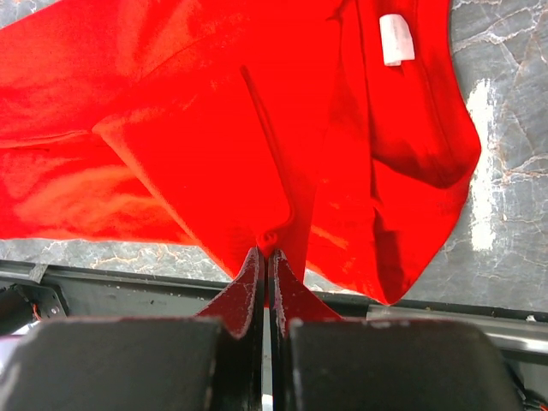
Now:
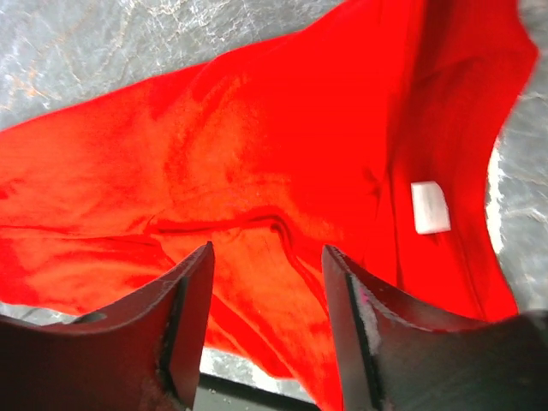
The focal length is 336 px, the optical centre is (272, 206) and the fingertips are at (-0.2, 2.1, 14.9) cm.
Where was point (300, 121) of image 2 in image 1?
out of view
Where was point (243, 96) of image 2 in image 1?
out of view
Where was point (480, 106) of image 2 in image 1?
out of view
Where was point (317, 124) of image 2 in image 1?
out of view
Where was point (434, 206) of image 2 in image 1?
[400, 36]
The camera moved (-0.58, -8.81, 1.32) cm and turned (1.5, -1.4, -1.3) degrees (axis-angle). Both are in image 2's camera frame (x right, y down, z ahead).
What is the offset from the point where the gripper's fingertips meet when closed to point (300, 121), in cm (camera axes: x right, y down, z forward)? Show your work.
Same point in image 1: out of view, so can't triangulate
Depth ≈ 19.0 cm
Right of the camera = (x - centre x) * depth / focal length = (300 - 272) * 19.0 / 336 = 1.6 cm
Down from the camera = (y - centre y) * depth / focal length = (121 - 206) * 19.0 / 336 = -4.8 cm
Offset = (right, down, depth) - fingertips = (1.6, -4.8, 19.0) - (-0.2, 2.1, 14.9) = (1.8, -6.9, 4.1) cm
Between the fingers? no
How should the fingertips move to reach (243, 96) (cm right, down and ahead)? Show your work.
Same point in image 1: out of view, so can't triangulate
Depth ≈ 19.5 cm
Right of the camera = (x - centre x) * depth / focal length = (243 - 272) * 19.5 / 336 = -1.7 cm
Down from the camera = (y - centre y) * depth / focal length = (96 - 206) * 19.5 / 336 = -6.4 cm
Offset = (right, down, depth) - fingertips = (-1.7, -6.4, 19.5) - (-0.2, 2.1, 14.9) = (-1.5, -8.5, 4.6) cm
Between the fingers? no
